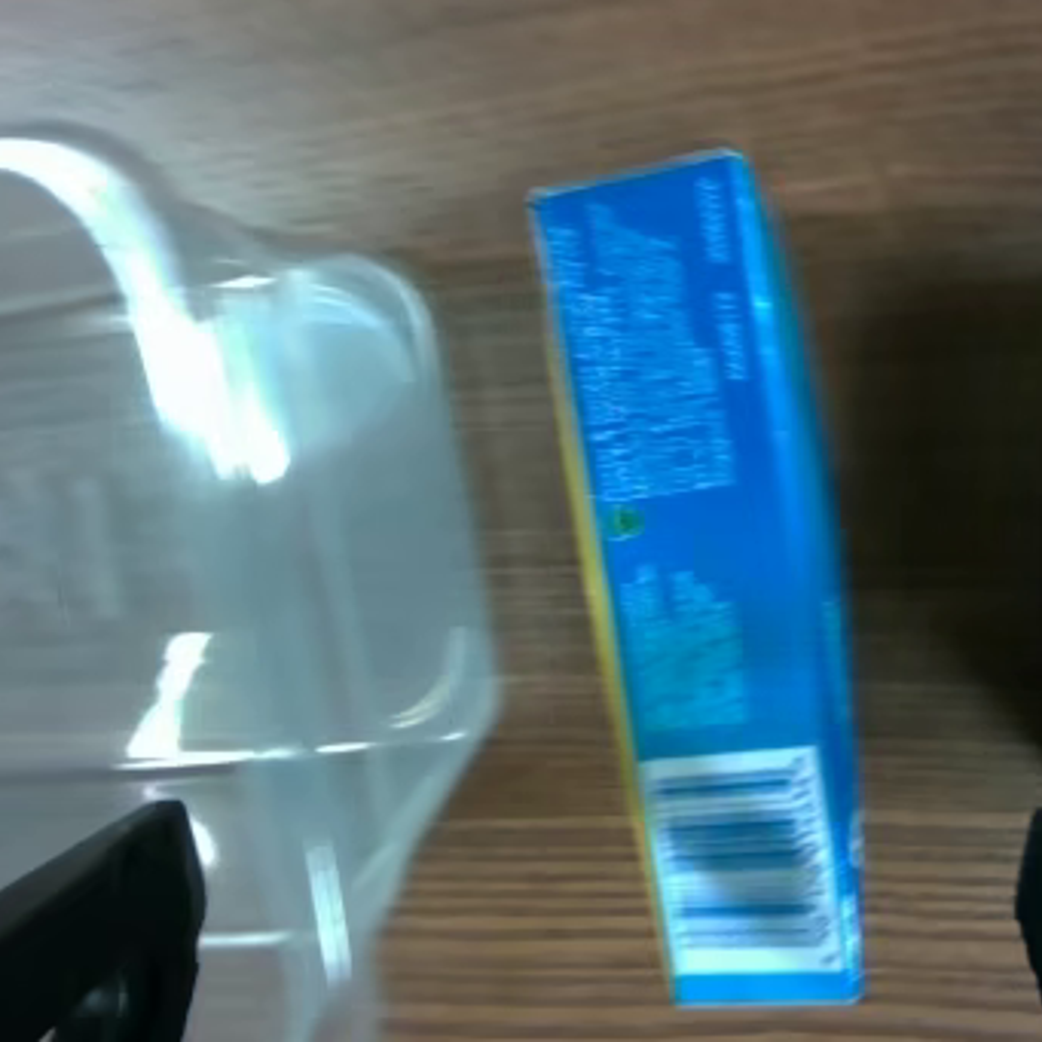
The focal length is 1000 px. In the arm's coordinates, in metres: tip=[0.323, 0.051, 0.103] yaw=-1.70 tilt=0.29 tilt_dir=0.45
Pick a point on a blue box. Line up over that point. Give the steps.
Blue box: at (710, 548)
Spot straight below the gripper: (682, 697)
Offset right in the image ≈ 0.003 m
Offset up in the image ≈ 0.021 m
Image right, in the arm's axes = (cos(yaw), sin(yaw)) = (cos(-1.70), sin(-1.70)) = (-0.129, -0.992)
Image up, in the arm's axes = (-sin(yaw), cos(yaw)) = (0.992, -0.129)
Move = offset right × image right + offset up × image up = 0.003 × (-0.129, -0.992) + 0.021 × (0.992, -0.129) = (0.020, -0.006) m
Target = tip + move = (0.323, 0.051) + (0.020, -0.006) = (0.343, 0.045) m
Length of the move = √(0.020² + (-0.006)²) = 0.021 m
Lined up to begin with (within 0.02 m)? 0.021 ≥ 0.02, so no
